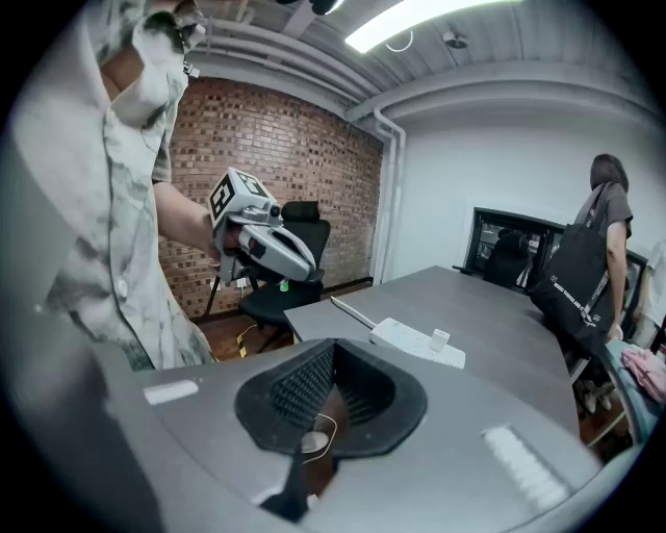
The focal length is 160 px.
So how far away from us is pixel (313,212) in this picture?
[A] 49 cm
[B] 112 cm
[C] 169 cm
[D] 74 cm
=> [B]
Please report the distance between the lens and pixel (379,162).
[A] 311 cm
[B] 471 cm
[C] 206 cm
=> [C]
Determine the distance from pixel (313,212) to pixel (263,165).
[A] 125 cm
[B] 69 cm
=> [B]
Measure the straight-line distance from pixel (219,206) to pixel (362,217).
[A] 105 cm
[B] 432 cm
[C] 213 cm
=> [C]
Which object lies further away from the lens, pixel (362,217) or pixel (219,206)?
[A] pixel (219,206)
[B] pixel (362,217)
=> [B]
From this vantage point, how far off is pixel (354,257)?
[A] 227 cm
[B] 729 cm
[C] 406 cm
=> [A]
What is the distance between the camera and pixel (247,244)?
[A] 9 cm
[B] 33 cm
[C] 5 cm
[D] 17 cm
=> [D]
